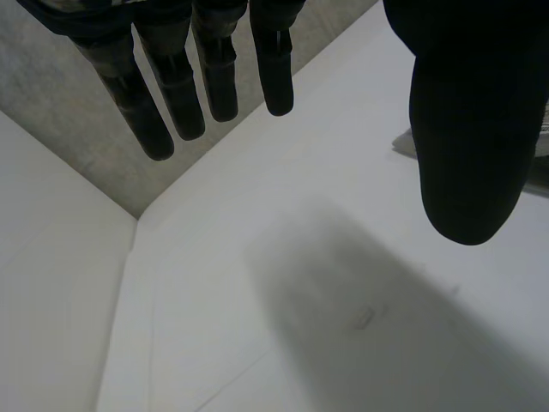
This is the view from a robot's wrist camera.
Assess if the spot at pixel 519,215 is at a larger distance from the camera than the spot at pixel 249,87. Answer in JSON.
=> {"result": false}
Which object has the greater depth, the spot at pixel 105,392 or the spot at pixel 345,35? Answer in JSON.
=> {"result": "spot at pixel 345,35"}
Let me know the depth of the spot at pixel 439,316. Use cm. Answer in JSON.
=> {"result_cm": 17.7}
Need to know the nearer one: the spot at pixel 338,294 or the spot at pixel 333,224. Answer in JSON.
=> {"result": "spot at pixel 338,294"}
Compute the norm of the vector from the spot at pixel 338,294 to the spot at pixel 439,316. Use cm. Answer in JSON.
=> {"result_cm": 6.8}
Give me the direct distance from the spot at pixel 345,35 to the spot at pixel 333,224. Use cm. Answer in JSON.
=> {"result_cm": 52.2}
